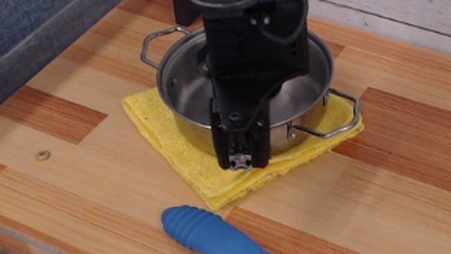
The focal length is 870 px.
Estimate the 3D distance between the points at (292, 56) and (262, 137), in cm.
4.4
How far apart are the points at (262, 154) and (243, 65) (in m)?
0.056
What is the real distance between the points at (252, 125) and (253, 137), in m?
0.008
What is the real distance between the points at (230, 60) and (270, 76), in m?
0.020
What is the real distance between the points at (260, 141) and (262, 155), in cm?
2.1
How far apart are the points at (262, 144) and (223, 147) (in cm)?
1.9
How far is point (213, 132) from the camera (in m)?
0.425
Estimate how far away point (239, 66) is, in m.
0.414
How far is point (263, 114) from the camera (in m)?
0.418
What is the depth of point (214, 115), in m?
0.418
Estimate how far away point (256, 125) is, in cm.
42.3
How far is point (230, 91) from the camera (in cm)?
40.8
